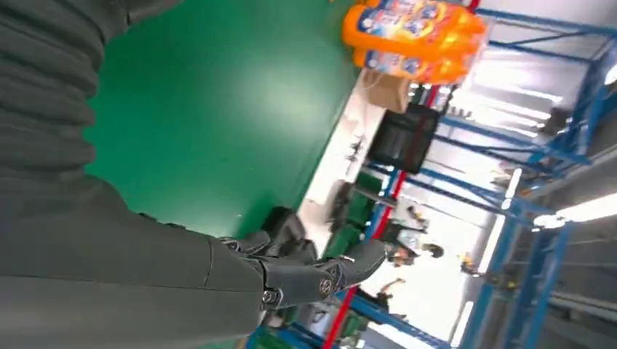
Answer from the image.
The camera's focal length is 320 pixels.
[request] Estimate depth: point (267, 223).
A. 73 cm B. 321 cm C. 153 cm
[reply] A.
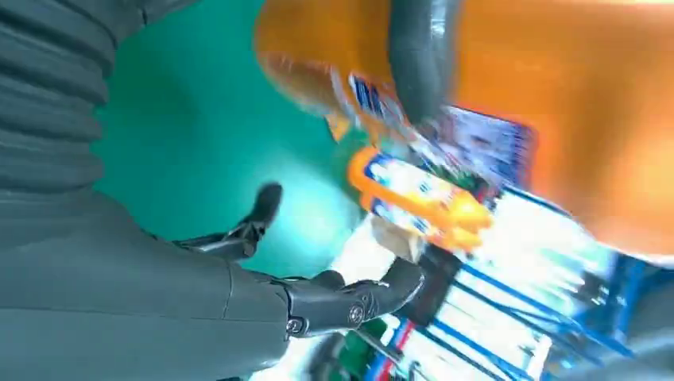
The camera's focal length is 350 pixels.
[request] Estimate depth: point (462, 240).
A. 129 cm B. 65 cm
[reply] B.
